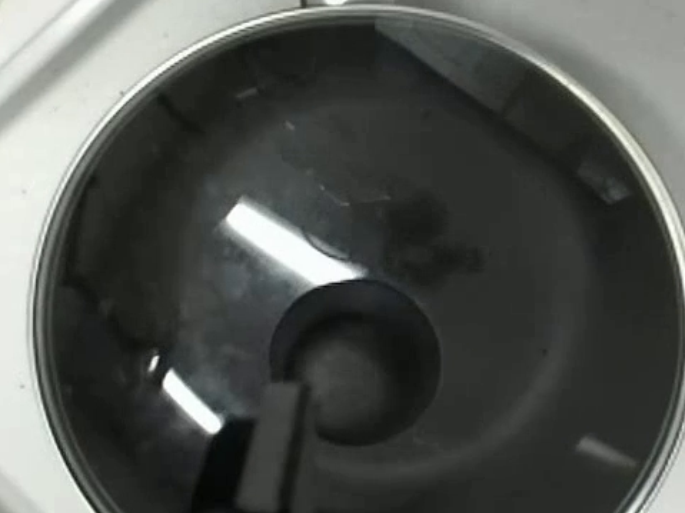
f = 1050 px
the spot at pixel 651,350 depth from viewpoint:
41.5 cm.
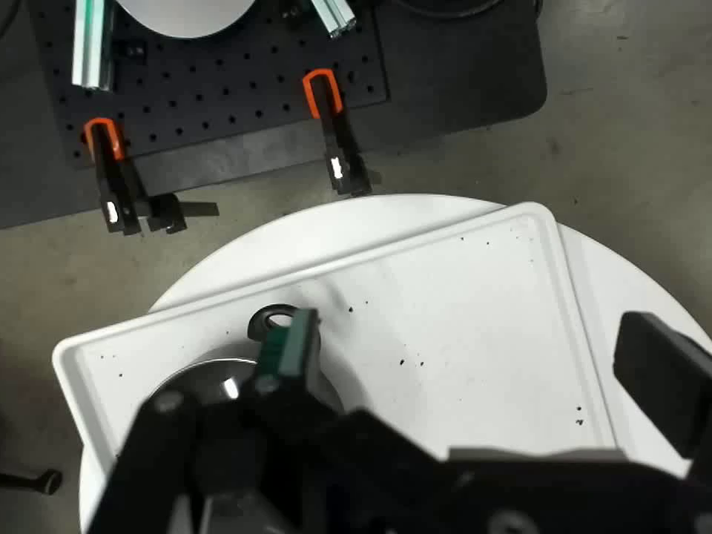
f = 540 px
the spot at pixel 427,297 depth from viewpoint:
67.2 cm.
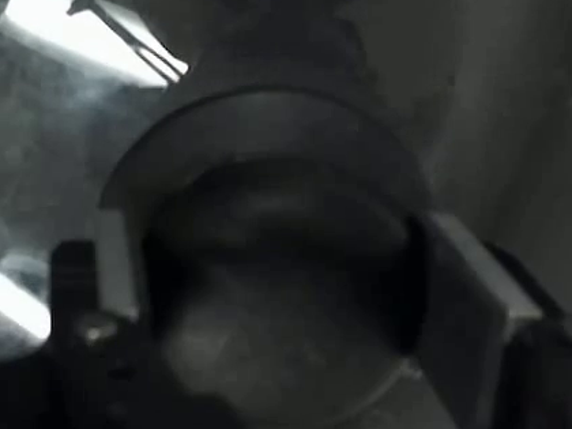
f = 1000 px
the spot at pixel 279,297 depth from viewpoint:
15.8 cm.
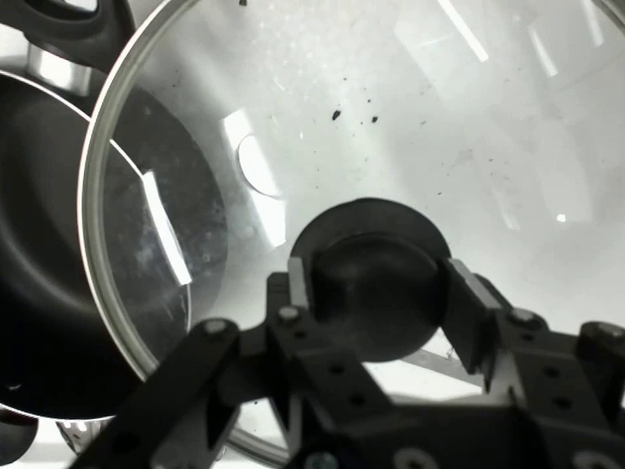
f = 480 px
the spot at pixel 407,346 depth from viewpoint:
15.9 cm.
